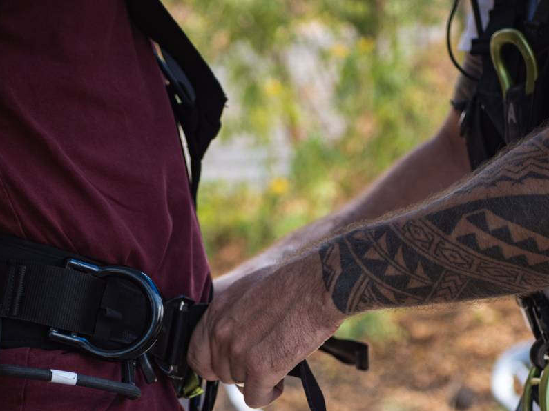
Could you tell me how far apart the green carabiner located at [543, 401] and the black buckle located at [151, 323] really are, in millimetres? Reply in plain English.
From the green carabiner located at [543, 401] to the black buckle located at [151, 323] it is 377 millimetres.
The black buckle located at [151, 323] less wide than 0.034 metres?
no
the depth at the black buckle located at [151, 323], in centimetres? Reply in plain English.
The distance between the lens and the black buckle located at [151, 323] is 122.5 centimetres.
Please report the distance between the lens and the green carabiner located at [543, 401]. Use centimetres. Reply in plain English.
Looking through the camera, the green carabiner located at [543, 401] is about 135.2 centimetres away.
